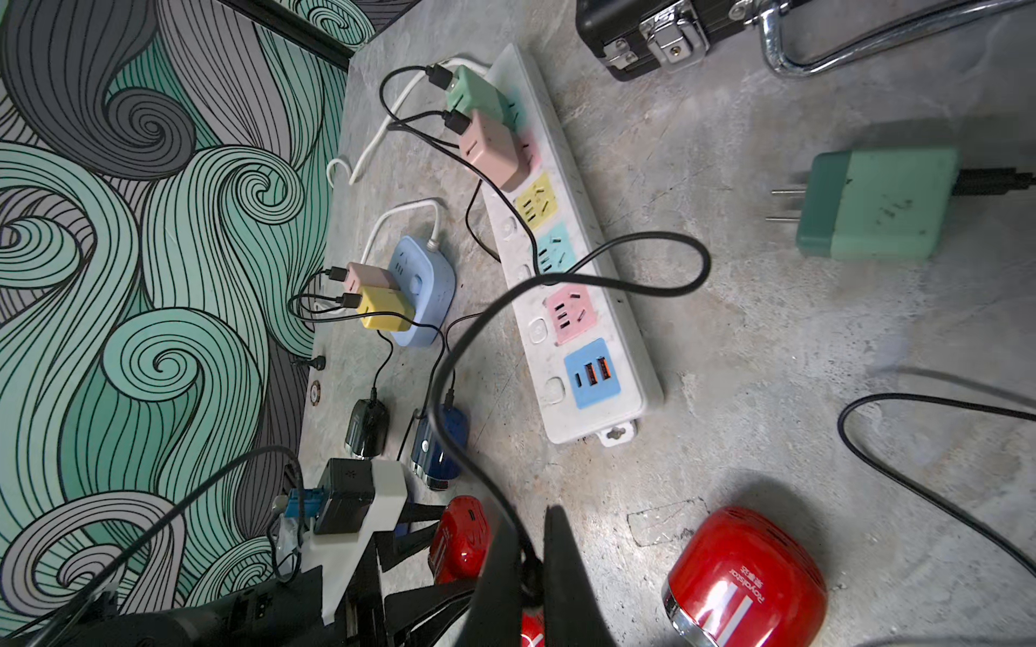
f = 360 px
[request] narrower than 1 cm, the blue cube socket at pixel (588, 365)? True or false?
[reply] false
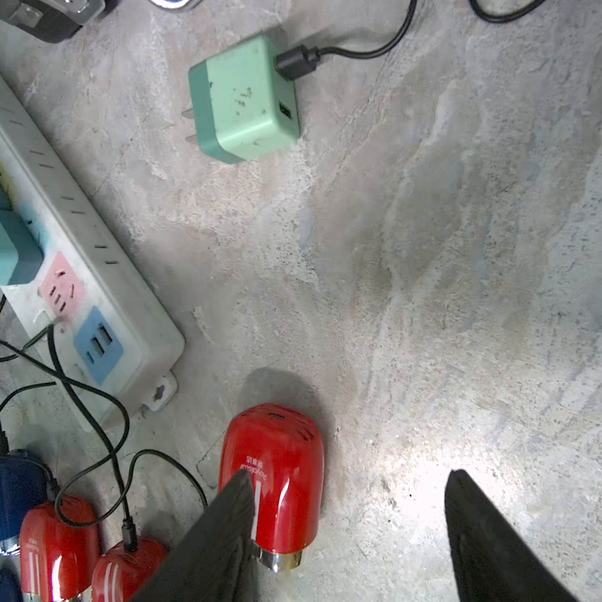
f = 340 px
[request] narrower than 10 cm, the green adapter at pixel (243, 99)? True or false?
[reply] true
